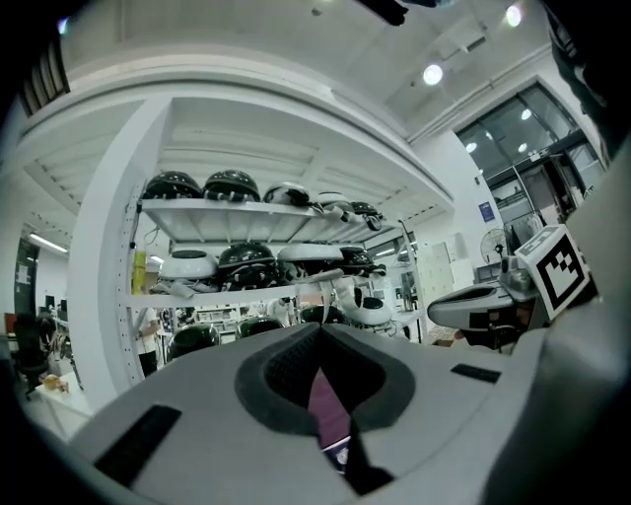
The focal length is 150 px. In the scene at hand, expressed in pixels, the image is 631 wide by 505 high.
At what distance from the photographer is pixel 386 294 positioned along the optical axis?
447.4cm

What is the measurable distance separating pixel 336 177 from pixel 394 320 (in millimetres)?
1971

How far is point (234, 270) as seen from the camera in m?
0.600

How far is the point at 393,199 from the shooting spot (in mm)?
2840

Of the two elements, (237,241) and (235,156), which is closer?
(237,241)

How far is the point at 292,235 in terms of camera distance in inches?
48.31

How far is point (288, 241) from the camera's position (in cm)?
131.7

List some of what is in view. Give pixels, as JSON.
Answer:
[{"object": "purple lid", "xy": [322, 399]}]

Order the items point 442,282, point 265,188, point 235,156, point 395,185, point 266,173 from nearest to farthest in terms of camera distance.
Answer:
point 235,156 → point 266,173 → point 265,188 → point 395,185 → point 442,282

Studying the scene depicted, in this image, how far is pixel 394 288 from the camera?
173.98 inches

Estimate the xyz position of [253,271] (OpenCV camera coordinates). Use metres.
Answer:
(-0.263, 0.087, 0.584)

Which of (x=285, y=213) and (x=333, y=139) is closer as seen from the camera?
(x=285, y=213)

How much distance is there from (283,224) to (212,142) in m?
1.246

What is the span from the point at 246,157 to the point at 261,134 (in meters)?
0.550

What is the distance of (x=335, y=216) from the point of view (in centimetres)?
85.4

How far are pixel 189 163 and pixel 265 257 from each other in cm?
166.4

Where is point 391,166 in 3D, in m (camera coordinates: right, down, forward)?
(0.900, -1.028, 1.567)

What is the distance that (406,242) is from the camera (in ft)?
4.365
